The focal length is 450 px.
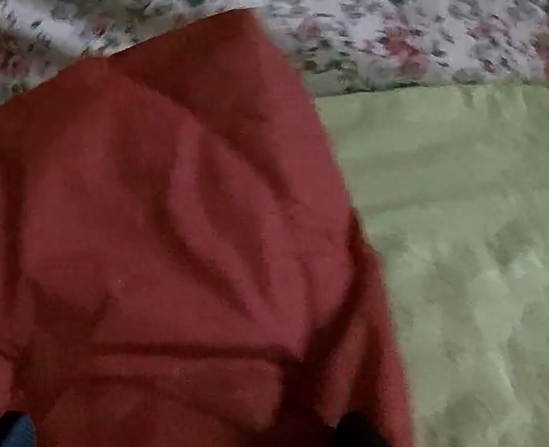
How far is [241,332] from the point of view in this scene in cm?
12.6

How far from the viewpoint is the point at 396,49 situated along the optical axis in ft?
1.00

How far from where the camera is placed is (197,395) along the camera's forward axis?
0.12 metres

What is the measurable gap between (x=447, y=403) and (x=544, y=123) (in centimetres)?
23.5

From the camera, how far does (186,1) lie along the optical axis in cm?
26.7

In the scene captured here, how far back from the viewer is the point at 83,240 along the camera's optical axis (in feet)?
0.41

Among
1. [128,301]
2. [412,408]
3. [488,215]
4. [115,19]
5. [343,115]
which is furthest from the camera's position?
[343,115]

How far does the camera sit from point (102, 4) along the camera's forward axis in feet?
0.85

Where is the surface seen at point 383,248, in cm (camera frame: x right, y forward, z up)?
(5.7, 23.0, -1.2)

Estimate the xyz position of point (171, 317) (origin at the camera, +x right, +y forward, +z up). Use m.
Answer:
(-0.029, 0.124, -0.027)

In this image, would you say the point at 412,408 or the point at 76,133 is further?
the point at 412,408

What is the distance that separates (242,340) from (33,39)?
10.45 inches

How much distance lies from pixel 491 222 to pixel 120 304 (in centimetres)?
20.5

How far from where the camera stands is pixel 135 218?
0.433 ft

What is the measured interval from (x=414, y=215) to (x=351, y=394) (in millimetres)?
146

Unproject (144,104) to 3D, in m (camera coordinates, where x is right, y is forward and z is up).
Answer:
(-0.043, 0.146, 0.042)

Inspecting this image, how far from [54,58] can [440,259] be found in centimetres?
27.9

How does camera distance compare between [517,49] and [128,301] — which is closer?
[128,301]

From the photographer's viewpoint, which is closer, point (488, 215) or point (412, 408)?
point (412, 408)

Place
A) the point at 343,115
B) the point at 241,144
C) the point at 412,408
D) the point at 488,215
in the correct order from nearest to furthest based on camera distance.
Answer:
1. the point at 241,144
2. the point at 412,408
3. the point at 488,215
4. the point at 343,115

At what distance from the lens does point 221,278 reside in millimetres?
129

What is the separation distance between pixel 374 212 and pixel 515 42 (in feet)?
0.72

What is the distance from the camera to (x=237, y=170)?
142 millimetres
